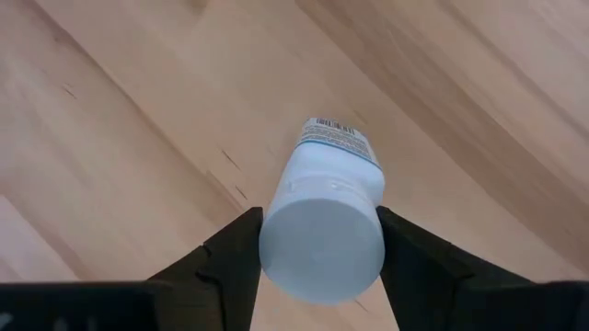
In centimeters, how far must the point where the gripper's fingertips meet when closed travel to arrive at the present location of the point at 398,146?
8.0

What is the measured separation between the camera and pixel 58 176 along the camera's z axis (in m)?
0.223

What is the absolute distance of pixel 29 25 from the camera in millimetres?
210

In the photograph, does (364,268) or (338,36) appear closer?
(364,268)

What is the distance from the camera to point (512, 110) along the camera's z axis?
0.151 meters

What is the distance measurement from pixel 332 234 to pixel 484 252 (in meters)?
0.125

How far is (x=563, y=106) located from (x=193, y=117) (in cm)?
20.1

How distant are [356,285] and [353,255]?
0.033 ft

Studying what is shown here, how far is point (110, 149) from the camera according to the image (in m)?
0.209

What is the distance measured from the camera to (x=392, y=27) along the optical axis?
0.158 meters

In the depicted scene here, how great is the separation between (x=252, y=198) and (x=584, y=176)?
17.6cm

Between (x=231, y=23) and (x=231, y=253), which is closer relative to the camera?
(x=231, y=253)

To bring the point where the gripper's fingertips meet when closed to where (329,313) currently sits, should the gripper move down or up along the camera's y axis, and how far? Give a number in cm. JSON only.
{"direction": "down", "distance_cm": 7.4}

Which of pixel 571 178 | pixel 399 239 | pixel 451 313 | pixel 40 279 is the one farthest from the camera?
pixel 40 279

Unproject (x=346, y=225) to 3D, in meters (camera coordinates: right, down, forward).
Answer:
(0.015, 0.017, 0.085)

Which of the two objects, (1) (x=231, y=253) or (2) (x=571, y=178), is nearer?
(1) (x=231, y=253)

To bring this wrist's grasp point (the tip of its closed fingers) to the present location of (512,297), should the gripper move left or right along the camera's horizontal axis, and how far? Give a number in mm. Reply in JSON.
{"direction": "right", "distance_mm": 25}

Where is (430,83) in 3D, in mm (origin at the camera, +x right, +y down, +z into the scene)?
(73, -45, 158)

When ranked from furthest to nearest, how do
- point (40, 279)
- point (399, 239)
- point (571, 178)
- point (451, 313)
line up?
1. point (40, 279)
2. point (571, 178)
3. point (399, 239)
4. point (451, 313)

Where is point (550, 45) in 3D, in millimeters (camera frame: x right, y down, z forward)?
(125, -59, 144)

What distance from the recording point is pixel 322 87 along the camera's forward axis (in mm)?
171

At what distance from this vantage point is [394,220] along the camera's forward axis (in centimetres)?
9.4

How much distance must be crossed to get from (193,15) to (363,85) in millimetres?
111

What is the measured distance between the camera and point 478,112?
0.507 feet

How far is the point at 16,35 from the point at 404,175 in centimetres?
28.4

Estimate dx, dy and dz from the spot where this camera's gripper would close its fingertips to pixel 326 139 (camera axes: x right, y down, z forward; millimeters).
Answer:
(3, -29, 8)

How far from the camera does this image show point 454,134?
0.158 metres
